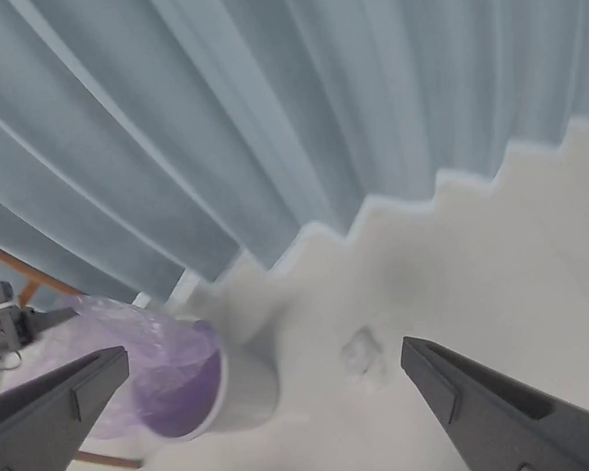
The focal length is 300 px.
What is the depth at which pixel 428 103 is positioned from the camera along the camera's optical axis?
487 millimetres

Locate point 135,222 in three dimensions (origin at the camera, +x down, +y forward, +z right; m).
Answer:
(-0.023, 0.588, -0.340)

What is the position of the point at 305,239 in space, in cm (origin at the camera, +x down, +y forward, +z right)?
(1.2, 79.8, 2.9)

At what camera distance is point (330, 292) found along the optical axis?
2.270ft

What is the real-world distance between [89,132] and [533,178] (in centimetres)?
95.6

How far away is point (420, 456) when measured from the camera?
450mm

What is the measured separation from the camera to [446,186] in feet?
2.262

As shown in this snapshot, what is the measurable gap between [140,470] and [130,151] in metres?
0.809

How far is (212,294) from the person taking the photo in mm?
834

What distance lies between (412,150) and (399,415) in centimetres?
49.7

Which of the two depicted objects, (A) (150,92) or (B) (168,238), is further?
(B) (168,238)

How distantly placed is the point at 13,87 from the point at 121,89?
219mm

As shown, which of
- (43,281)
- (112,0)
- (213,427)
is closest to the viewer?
(112,0)

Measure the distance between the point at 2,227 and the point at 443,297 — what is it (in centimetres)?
105.0

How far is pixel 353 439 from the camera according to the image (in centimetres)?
51.3

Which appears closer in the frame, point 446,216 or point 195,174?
point 195,174

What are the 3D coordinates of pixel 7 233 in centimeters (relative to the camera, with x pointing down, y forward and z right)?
(1.4, 57.0, -73.4)

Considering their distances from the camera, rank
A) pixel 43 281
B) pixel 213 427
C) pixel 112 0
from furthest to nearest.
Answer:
pixel 43 281 → pixel 213 427 → pixel 112 0

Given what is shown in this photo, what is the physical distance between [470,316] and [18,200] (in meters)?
0.955

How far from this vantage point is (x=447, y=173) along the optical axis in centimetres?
68.4

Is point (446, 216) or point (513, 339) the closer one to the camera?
point (513, 339)

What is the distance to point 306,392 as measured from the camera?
59.7 cm

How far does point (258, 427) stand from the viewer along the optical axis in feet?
1.952
